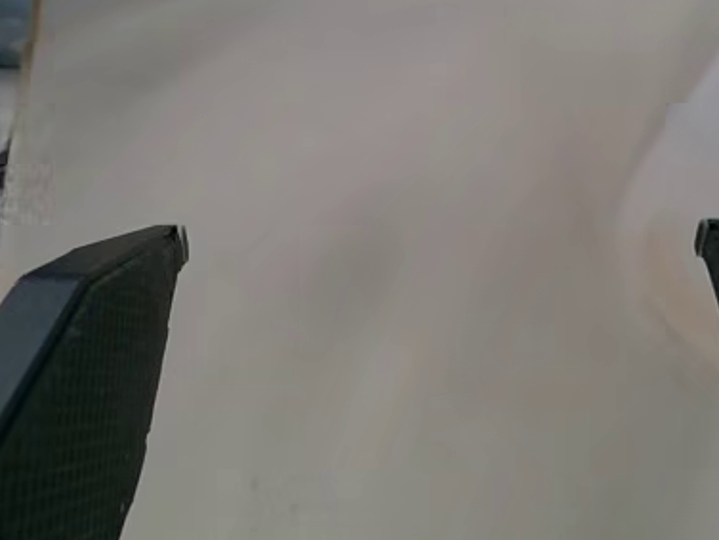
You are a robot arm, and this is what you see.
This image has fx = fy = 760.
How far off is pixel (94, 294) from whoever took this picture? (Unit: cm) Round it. Roughly 8 centimeters from the viewpoint.
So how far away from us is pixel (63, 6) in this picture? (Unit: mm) The depth is 334 millimeters.
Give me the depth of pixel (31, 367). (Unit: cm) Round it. Pixel (31, 367) sits about 6 centimeters away.
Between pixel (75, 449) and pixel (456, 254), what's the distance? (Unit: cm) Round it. approx 16 centimeters
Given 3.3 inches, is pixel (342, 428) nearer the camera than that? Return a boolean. False
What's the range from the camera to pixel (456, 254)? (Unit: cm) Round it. Maybe 22 centimeters.
